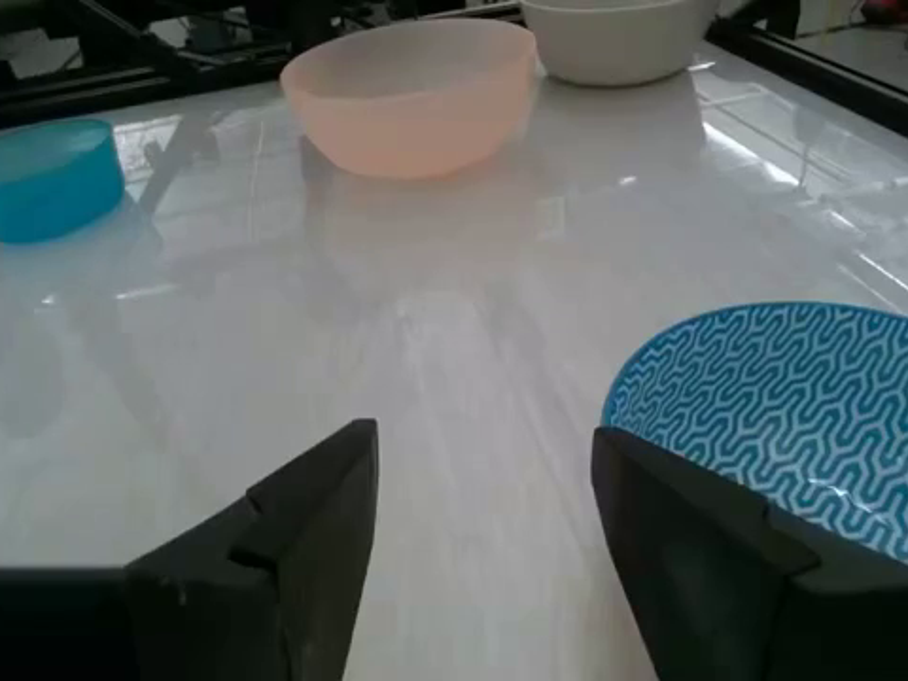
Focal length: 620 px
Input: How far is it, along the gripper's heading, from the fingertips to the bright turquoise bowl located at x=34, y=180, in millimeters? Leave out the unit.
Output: 274
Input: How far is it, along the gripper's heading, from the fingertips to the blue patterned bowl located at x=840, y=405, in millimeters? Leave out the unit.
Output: 75
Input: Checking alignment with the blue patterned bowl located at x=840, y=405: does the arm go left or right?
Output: right
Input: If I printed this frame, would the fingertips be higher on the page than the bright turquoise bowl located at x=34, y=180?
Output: no
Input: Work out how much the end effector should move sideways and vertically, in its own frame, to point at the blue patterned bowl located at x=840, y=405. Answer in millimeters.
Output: right by 118; down by 29
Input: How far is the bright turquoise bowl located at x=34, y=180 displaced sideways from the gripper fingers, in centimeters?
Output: left by 24.3
